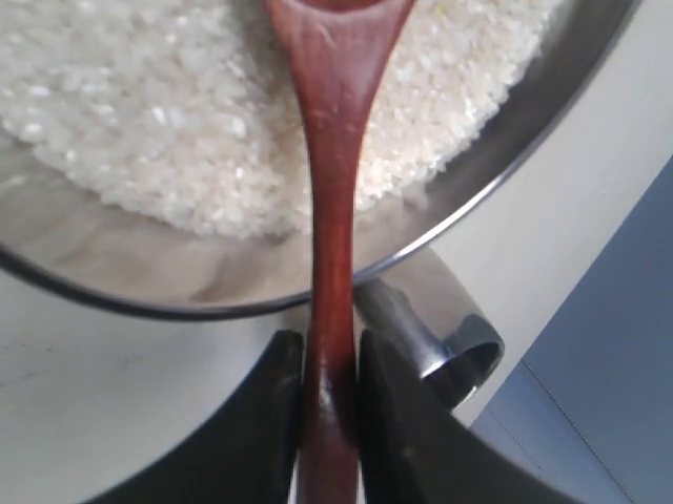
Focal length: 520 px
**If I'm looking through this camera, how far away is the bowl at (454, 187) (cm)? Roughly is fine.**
approximately 13 centimeters

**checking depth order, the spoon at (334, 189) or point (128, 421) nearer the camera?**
the spoon at (334, 189)

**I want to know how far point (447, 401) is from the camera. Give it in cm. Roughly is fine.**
approximately 21 centimeters

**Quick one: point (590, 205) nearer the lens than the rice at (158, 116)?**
no

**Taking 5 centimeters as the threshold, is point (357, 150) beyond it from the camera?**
yes

